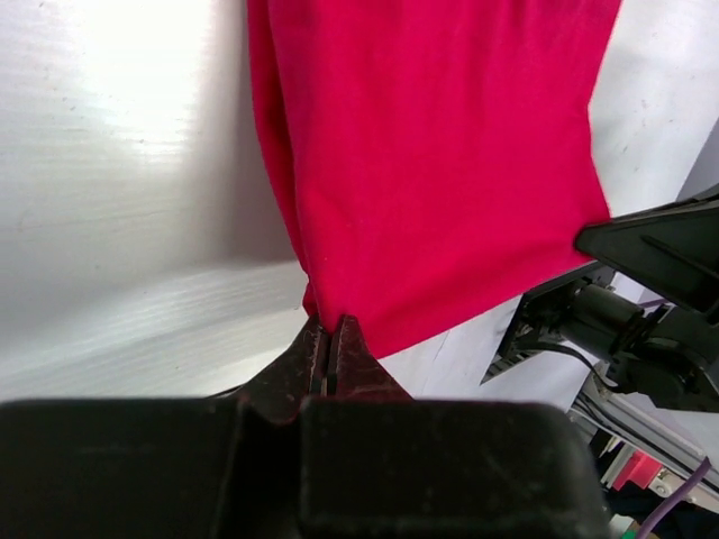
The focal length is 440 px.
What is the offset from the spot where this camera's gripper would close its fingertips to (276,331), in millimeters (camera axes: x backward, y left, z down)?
(-63, 30, 11)

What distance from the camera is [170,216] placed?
0.501 ft

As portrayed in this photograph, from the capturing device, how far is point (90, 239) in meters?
0.140

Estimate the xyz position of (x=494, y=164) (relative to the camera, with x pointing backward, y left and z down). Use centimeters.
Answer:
(-21.9, -7.1, -5.4)

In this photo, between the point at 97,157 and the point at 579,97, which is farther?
the point at 579,97

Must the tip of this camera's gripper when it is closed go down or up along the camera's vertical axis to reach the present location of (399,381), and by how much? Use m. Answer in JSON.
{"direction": "down", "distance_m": 0.059}

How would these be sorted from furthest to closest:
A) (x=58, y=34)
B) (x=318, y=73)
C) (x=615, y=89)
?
(x=615, y=89) → (x=318, y=73) → (x=58, y=34)

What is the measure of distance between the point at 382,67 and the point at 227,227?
0.083m

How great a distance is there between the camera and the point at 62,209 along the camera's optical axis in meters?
0.131

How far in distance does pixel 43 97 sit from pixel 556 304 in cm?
42.2

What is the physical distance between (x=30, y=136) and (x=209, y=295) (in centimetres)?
8.2

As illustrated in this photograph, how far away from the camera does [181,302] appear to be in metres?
0.172

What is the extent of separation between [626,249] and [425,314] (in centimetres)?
15.2

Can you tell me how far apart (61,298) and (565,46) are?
25.5 centimetres

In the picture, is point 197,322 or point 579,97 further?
point 579,97

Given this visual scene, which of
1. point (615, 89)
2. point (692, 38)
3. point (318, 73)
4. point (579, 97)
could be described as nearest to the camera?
point (318, 73)

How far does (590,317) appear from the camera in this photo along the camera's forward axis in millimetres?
410

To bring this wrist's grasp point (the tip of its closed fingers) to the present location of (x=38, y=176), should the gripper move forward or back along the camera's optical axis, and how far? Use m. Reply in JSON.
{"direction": "back", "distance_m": 0.026}

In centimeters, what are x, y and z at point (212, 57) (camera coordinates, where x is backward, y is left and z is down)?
(-13.7, 4.3, -6.8)

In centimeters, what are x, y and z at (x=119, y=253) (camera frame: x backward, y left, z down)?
(-14.8, 7.8, -0.7)

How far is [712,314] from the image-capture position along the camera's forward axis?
244 mm

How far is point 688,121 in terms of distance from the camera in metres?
0.437

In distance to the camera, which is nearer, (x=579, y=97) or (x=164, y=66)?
(x=164, y=66)

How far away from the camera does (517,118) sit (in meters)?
0.221

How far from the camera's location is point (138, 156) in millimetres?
137

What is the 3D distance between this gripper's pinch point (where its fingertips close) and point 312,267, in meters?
0.022

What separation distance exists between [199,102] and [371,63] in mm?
62
